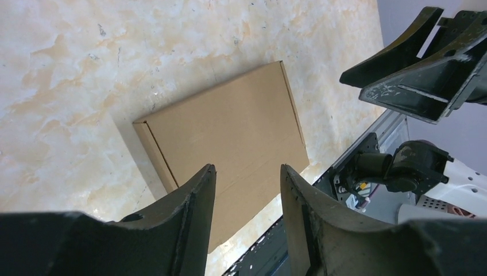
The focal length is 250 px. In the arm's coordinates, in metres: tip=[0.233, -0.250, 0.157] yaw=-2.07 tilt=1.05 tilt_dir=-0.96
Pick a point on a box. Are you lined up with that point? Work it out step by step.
Box: at (230, 129)
Where the gripper would land if lowered straight down: (174, 159)
Gap right in the picture ~ 0.065 m
Gap up in the picture ~ 0.031 m
Picture right, in the arm's axes = (cos(yaw), sin(yaw)) = (cos(-2.07), sin(-2.07)) = (-0.479, -0.878)
Picture up, in the arm's axes = (-sin(yaw), cos(yaw)) = (0.878, -0.479)
Move = gap right * picture right + gap up * picture up = 0.065 * (-0.479, -0.878) + 0.031 * (0.878, -0.479) = (-0.004, -0.072) m
Target = tip + move = (0.233, -0.250) + (-0.004, -0.072) = (0.229, -0.322) m
Distance to move = sqrt((-0.004)**2 + (-0.072)**2) = 0.072 m
Lined up (within 0.02 m)? 0.072 >= 0.02, so no
